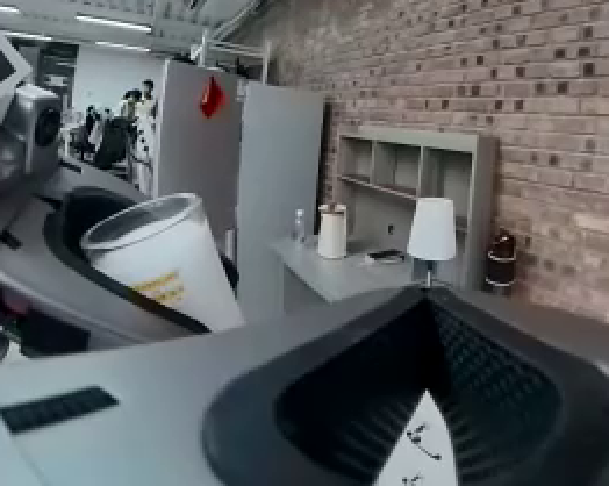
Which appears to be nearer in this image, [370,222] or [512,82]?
[512,82]

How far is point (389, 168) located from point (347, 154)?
298 millimetres

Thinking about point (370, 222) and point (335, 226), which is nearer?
point (335, 226)

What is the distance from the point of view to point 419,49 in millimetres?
1352

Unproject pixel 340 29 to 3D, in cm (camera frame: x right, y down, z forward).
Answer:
(16.3, -132.8, 196.2)

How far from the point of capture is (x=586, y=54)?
2.271 feet

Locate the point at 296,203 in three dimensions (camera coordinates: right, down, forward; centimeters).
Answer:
(-5.4, -23.7, 223.2)

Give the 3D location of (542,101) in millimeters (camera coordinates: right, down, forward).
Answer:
(739, -415, 869)

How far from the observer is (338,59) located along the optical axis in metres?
2.01

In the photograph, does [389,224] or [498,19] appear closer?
[498,19]

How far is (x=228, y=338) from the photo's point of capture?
0.08 metres

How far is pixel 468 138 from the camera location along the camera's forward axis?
1.04 metres

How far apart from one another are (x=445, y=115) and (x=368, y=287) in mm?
746

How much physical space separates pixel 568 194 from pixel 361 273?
854mm

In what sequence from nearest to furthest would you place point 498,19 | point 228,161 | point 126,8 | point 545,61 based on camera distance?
point 545,61
point 498,19
point 228,161
point 126,8

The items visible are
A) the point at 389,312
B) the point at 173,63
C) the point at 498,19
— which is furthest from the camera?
the point at 173,63

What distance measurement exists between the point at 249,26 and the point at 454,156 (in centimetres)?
371.1

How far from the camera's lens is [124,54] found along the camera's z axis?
5179 millimetres

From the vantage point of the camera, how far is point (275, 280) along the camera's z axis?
7.609 feet

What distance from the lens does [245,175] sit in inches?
79.82

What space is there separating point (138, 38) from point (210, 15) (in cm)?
181.1

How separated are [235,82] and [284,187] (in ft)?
2.21

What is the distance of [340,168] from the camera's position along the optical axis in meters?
1.81
